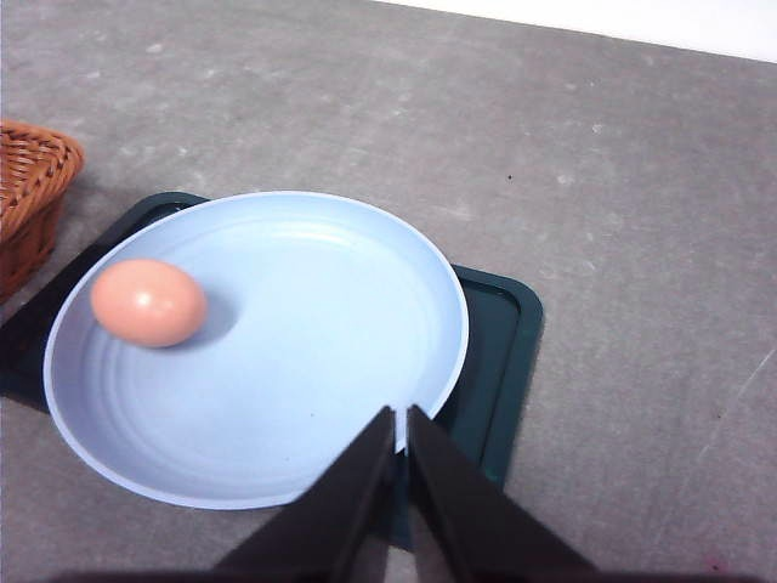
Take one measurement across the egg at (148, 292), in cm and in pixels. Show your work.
Real span ~ 4.4 cm
Edges: (148, 259), (148, 346)
Span in the image = 346 - 259 = 87 px
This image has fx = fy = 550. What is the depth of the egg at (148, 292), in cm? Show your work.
Distance = focal length * real span / span in the image = 550 * 4.4 / 87 = 27.8 cm
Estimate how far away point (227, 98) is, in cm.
47.7
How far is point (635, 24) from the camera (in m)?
0.567
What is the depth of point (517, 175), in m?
0.411
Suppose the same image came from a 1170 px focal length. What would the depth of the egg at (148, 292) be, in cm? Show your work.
Distance = focal length * real span / span in the image = 1170 * 4.4 / 87 = 59.2 cm
